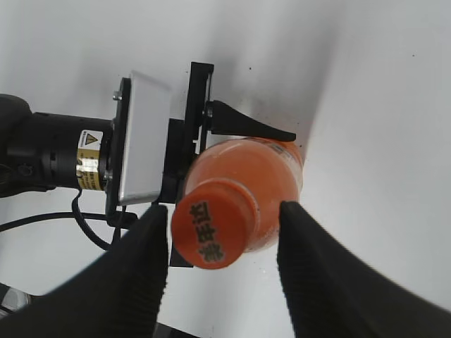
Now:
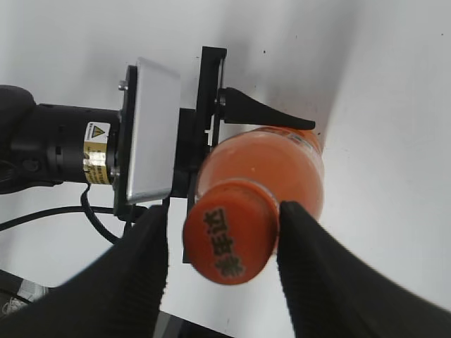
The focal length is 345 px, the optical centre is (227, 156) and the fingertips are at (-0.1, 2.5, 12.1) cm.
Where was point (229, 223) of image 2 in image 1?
[211, 214]
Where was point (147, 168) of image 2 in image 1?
[139, 172]
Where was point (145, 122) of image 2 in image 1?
[138, 129]
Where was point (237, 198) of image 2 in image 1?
[220, 194]
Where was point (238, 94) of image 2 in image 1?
[225, 106]
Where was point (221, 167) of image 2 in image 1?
[206, 169]
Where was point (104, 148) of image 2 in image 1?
[97, 155]
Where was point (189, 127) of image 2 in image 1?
[177, 136]
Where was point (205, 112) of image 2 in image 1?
[193, 123]
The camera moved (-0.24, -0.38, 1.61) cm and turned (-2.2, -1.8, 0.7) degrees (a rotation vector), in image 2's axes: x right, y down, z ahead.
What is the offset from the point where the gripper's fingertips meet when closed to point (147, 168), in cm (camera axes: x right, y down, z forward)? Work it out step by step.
Match in image 1: (139, 172)
Lens distortion: small
Corrected for the turn = (139, 172) rotated by (2.2, 1.8, -0.7) degrees = (151, 160)
Disparity in y = 160 - 168 = -8 px, too small to triangulate
Depth: about 16.9 cm
Right of the camera = (x - centre x) * depth / focal length = (147 - 227) * 16.9 / 345 = -3.9 cm
Down from the camera = (y - centre y) * depth / focal length = (168 - 156) * 16.9 / 345 = 0.6 cm
Offset = (right, down, depth) - fingertips = (-3.9, 0.6, 16.9) - (-0.1, 2.5, 12.1) = (-3.8, -1.9, 4.8) cm
Between the fingers? no
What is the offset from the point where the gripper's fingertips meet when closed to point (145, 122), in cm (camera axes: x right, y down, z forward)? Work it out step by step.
Match in image 1: (138, 129)
Lens distortion: small
Corrected for the turn = (138, 129) rotated by (2.2, 1.8, -0.7) degrees = (149, 117)
Disparity in y = 117 - 122 = -5 px, too small to triangulate
Depth: about 16.7 cm
Right of the camera = (x - centre x) * depth / focal length = (145 - 227) * 16.7 / 345 = -4.0 cm
Down from the camera = (y - centre y) * depth / focal length = (122 - 156) * 16.7 / 345 = -1.6 cm
Offset = (right, down, depth) - fingertips = (-4.0, -1.6, 16.7) - (-0.1, 2.5, 12.1) = (-3.9, -4.1, 4.6) cm
Between the fingers? no
